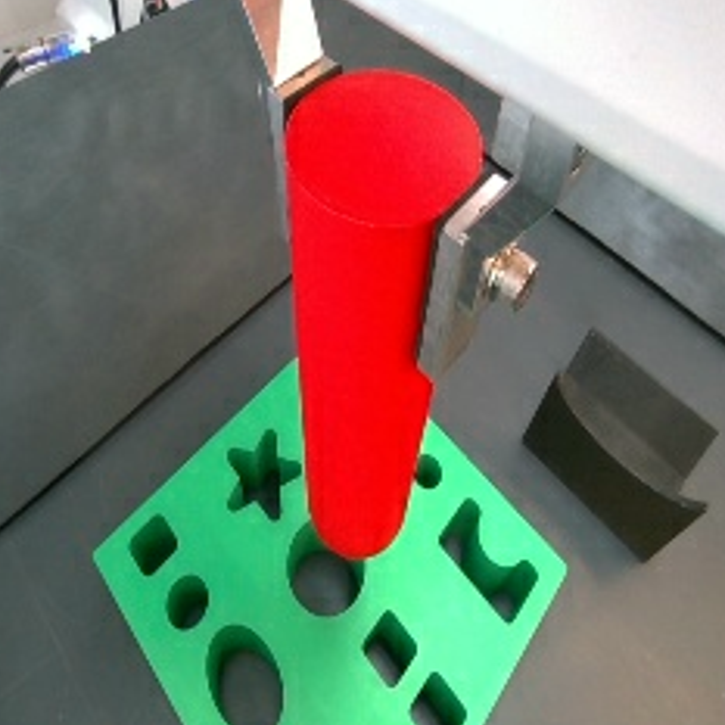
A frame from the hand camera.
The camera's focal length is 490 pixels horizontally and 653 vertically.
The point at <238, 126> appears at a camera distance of 452 millimeters.
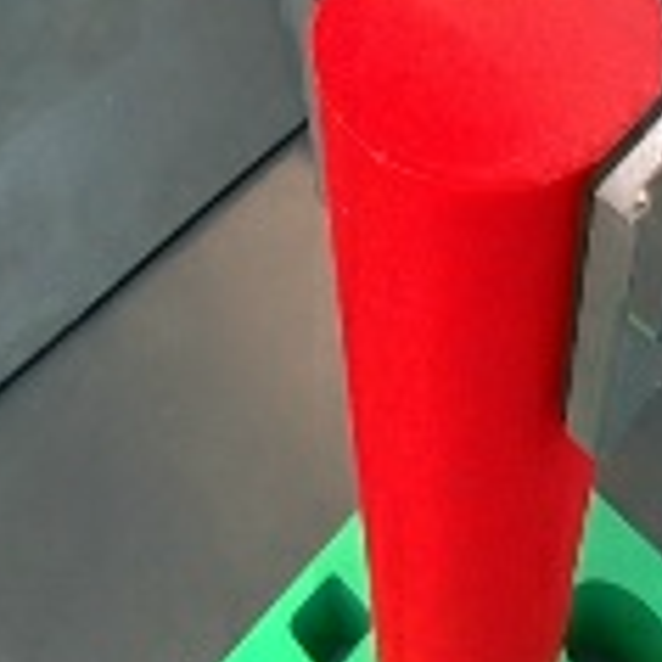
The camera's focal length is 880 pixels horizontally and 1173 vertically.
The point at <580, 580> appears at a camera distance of 344 millimeters.
